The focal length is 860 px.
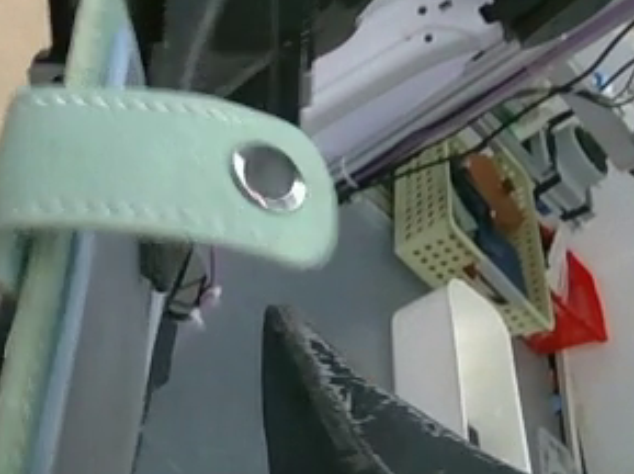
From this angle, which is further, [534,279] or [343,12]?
[534,279]

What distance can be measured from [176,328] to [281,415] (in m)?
0.57

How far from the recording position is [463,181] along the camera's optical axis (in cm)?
111.3

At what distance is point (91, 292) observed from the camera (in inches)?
4.69

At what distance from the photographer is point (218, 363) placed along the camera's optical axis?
0.70 meters

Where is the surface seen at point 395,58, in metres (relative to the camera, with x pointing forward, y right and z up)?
(0.551, 0.049, 0.114)

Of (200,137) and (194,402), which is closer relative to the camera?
(200,137)

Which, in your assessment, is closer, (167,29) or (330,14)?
(167,29)

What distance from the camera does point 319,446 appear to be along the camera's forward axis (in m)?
0.09

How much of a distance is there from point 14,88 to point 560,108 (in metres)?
0.63

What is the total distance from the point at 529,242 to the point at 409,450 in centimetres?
112.8

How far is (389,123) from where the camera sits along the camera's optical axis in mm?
952

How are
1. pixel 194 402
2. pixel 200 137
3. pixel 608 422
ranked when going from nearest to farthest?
pixel 200 137 → pixel 194 402 → pixel 608 422

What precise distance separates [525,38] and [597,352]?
2.95 meters

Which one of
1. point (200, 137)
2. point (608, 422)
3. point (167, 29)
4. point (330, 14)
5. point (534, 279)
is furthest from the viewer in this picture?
point (608, 422)

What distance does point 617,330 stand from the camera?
3.29 meters

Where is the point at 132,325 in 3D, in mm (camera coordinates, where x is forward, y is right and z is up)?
(145, -32, -15)

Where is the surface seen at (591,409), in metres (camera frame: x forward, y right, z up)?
(3.192, 0.938, -0.593)

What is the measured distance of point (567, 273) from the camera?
3396 millimetres

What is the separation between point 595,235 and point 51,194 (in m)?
3.66

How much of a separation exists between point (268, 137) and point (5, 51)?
64.1 centimetres

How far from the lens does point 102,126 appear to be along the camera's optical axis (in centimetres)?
11.3

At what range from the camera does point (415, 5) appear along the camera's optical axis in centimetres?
53.9
